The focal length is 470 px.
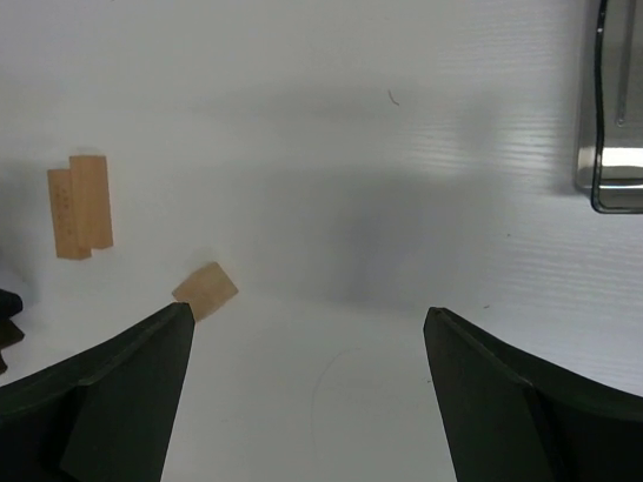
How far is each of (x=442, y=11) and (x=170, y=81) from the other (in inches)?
7.58

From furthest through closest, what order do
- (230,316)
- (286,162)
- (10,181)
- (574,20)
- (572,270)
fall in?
(10,181)
(230,316)
(286,162)
(572,270)
(574,20)

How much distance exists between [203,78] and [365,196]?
144mm

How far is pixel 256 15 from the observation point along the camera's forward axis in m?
0.31

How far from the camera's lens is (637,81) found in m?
0.25

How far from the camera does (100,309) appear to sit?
0.40 meters

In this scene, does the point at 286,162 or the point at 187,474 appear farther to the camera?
the point at 187,474

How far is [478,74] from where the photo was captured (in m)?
0.27

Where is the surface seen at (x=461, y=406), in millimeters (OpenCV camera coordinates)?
(34, 40, 113)

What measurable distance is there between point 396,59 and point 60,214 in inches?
11.42

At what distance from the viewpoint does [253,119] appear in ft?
1.06

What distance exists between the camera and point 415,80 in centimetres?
28.5

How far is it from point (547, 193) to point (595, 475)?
0.24 m

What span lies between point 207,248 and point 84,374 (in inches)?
10.67

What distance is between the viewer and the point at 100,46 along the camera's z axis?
13.74 inches

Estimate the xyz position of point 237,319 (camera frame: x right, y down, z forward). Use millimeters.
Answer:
(-65, 61, 357)

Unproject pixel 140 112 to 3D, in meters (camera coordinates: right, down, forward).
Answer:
(-0.137, -0.098, 0.349)

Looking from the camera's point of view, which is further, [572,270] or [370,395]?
[370,395]

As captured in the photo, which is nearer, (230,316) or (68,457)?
(68,457)

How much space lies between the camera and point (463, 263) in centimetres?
29.7

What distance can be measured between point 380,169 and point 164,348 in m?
0.21

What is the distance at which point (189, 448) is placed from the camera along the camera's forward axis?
399mm

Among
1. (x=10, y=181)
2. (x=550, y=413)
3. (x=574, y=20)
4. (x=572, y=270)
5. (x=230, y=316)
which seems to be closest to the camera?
(x=550, y=413)
